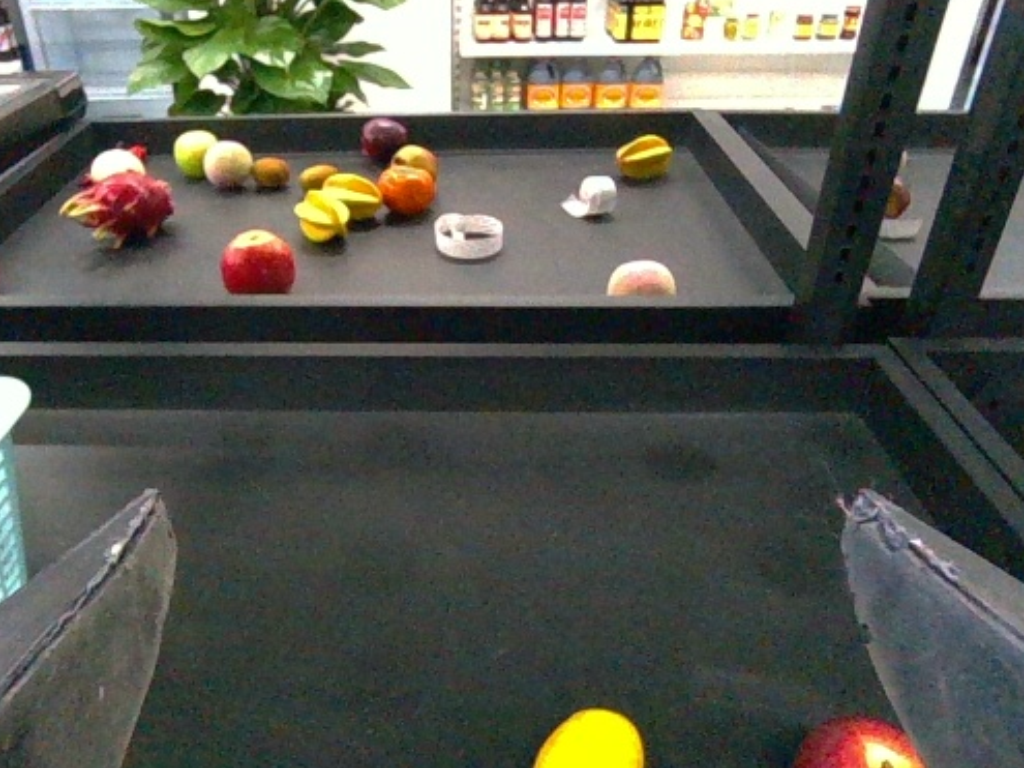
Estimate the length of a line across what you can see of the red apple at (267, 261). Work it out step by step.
Physical size ~ 8.9 cm
Edge pixels: (222, 261), (294, 261)
Size in the image = 294 - 222 = 72 px
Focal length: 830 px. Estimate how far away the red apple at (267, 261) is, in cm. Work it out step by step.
Depth = focal length * physical size / size in the image = 830 * 8.9 / 72 = 102.6 cm
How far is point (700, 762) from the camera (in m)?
0.524
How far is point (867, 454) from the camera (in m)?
0.769
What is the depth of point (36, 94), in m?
1.423
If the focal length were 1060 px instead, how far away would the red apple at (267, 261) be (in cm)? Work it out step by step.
Depth = focal length * physical size / size in the image = 1060 * 8.9 / 72 = 131.0 cm
